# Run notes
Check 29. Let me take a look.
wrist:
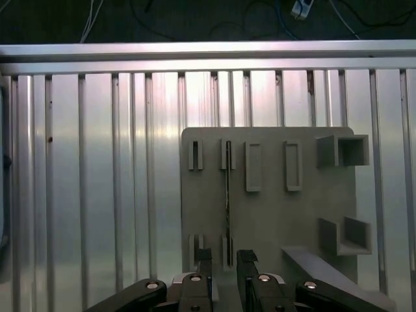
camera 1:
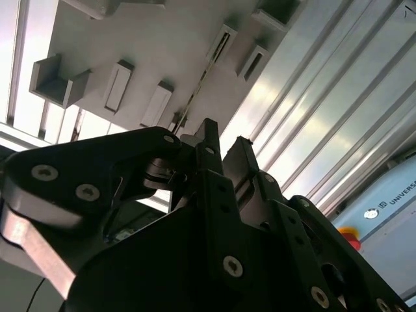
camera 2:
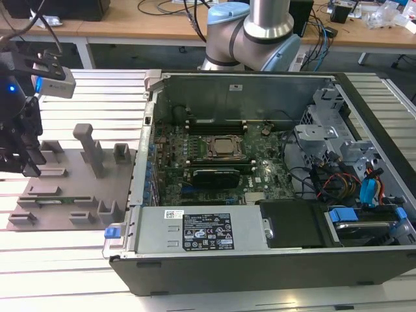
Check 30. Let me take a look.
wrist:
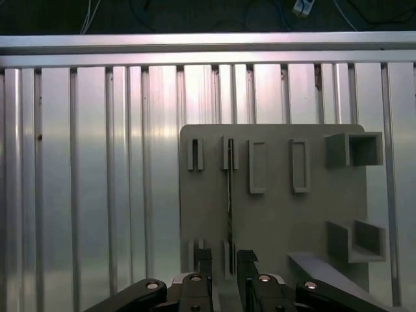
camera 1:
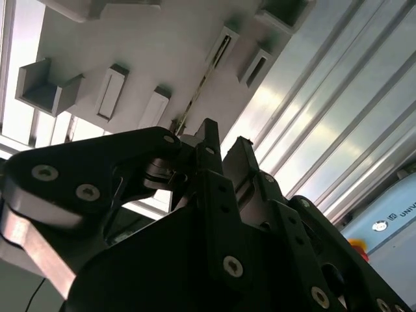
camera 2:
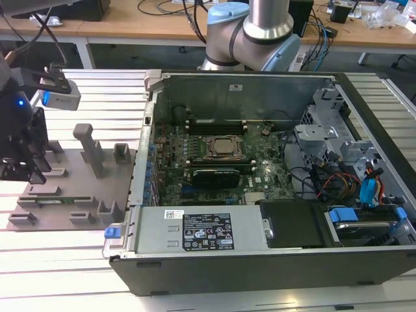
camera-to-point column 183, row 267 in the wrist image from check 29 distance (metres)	0.300
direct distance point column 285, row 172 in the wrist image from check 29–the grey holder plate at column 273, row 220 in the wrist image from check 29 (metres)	0.058
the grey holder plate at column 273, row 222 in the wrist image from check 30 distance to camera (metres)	0.280
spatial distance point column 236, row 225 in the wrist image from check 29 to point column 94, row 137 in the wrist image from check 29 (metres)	0.197
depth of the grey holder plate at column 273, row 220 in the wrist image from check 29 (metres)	0.300
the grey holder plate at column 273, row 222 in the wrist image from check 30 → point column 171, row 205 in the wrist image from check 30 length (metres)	0.113
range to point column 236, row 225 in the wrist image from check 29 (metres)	0.299
